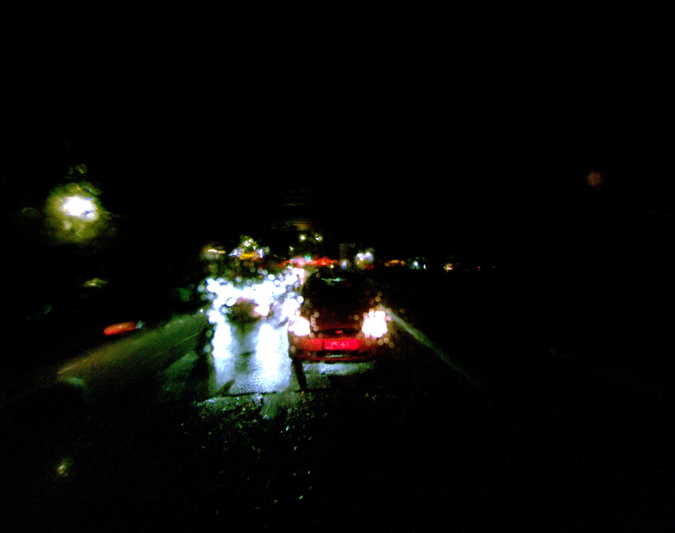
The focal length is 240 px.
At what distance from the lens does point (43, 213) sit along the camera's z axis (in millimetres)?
9619

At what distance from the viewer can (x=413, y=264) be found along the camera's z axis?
6333cm

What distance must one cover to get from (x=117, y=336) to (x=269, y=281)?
307 inches

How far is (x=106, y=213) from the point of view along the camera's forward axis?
12310mm

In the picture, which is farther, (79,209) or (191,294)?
(79,209)

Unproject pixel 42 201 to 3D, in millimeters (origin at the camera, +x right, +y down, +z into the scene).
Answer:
(-12020, -2747, 9621)

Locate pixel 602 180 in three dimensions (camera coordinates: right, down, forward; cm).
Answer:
(300, -101, 270)

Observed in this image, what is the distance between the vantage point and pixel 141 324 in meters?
2.95

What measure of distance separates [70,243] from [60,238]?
20.5 inches

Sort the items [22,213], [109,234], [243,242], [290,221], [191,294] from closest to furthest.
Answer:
[191,294] → [22,213] → [109,234] → [290,221] → [243,242]

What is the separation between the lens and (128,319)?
9.87 ft

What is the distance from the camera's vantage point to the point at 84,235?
11215 mm

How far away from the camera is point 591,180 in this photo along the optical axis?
278cm

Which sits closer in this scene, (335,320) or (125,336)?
(125,336)

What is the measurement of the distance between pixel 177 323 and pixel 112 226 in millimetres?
13632

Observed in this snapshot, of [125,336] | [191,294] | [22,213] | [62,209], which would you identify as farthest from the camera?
[62,209]

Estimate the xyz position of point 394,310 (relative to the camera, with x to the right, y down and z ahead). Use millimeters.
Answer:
(1881, 1380, 7989)

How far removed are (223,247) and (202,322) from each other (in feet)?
77.5

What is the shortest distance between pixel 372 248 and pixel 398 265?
8.69 meters

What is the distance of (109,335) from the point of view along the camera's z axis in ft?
8.85

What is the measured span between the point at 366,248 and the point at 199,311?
59.1 m

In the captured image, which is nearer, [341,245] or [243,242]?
[341,245]

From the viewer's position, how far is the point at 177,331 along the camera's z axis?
137 inches
